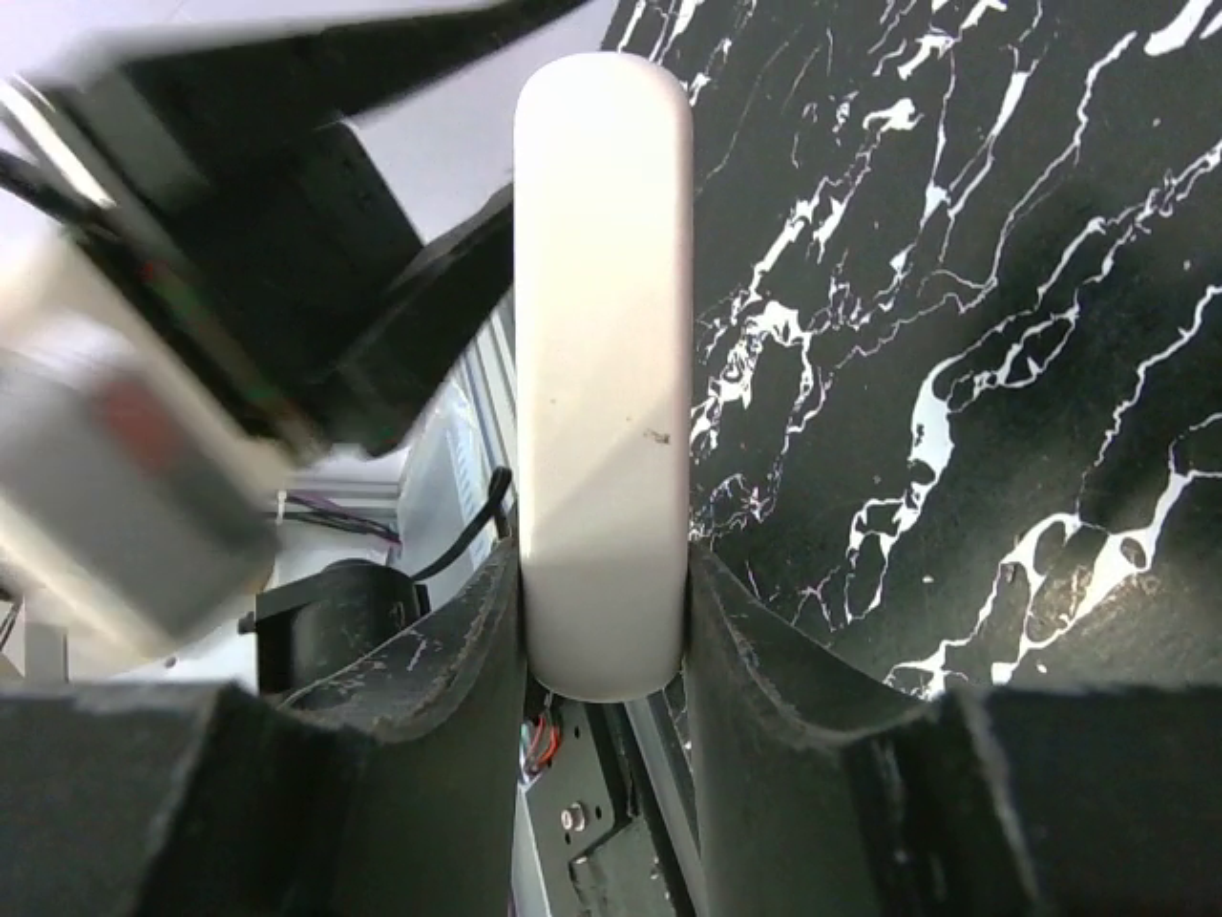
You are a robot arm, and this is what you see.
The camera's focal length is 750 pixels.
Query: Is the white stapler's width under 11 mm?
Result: no
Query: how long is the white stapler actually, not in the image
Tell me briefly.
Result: I'd guess 101 mm.
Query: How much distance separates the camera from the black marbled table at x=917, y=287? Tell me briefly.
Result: Roughly 229 mm from the viewpoint.
